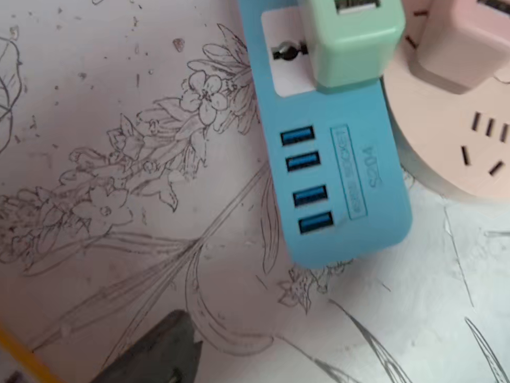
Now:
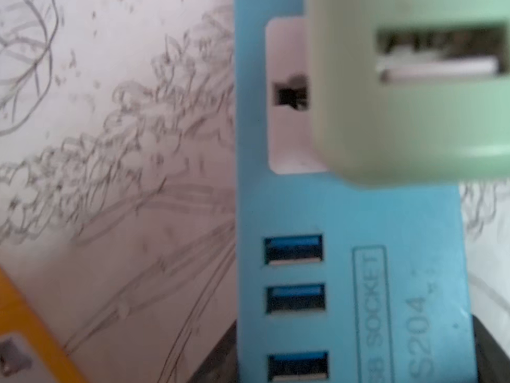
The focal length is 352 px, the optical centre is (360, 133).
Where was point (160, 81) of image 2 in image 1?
[113, 149]
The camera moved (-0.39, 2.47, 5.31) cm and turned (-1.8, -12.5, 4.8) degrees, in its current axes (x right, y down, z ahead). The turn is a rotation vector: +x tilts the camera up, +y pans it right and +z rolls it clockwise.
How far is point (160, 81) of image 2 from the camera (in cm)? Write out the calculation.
Same point in image 1: (113, 149)
Lens distortion: small
With the camera's turn undone = (113, 149) rotated by (1.8, 12.5, -4.8) degrees = (215, 152)
Parallax in y = 152 - 81 = 71 px
Pixels from centre = 152 - 133 = 19 px
Depth = (focal length * move down - pixels from centre * move ahead) / parallax = (352 * 2.47 - 19 * 5.31) / 71 = (869.44 - 100.89) / 71 = 768.55 / 71 = 10.8 cm
